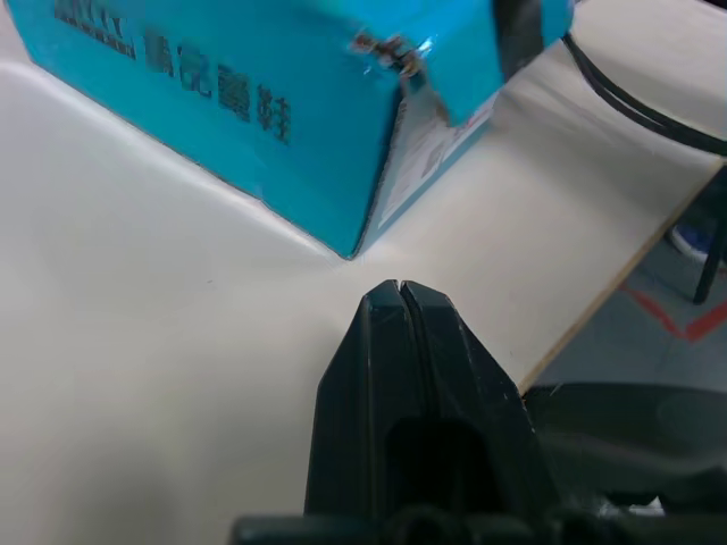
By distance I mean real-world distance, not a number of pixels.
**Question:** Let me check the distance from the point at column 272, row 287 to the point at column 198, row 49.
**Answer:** 8.4 centimeters.

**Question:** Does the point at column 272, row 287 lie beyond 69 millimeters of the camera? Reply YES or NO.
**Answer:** YES.

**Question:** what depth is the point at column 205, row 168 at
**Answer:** 18.8 centimeters.

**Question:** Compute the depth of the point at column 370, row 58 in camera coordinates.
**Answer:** 11.6 centimeters.

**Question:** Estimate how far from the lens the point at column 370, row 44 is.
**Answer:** 11.5 centimeters.

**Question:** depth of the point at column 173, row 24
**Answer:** 14.5 centimeters.

